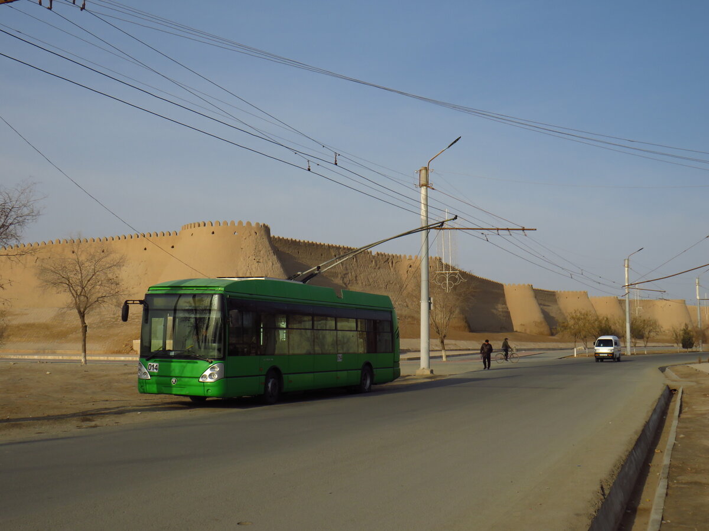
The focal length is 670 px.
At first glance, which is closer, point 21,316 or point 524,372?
point 524,372

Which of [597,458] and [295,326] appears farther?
[295,326]

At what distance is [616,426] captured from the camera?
11.9 m

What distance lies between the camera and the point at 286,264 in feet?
258

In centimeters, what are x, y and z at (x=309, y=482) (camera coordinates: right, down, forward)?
(-49, 234, 723)

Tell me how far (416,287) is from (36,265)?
149 feet

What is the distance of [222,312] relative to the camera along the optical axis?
15.1 m

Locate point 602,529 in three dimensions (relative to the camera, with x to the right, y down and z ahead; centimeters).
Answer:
(213, 226, 573)

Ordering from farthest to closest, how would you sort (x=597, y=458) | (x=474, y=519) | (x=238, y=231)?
(x=238, y=231) > (x=597, y=458) > (x=474, y=519)

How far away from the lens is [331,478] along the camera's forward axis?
24.5ft

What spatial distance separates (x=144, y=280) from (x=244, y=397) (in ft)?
206

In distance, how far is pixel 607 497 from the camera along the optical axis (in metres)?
6.45

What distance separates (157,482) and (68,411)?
779cm

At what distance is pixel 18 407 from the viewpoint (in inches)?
547

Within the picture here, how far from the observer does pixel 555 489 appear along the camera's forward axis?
693 cm

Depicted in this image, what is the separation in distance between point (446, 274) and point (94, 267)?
33.7 m

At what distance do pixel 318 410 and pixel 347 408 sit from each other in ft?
2.74

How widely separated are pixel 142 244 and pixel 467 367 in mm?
54528

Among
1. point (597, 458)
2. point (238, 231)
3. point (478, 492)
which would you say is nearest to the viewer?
point (478, 492)

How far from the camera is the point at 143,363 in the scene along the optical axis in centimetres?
1538

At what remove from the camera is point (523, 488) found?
7062 mm

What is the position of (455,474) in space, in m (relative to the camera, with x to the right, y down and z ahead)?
(1.18, 2.44, 7.82)

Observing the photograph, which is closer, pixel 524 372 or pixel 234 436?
pixel 234 436
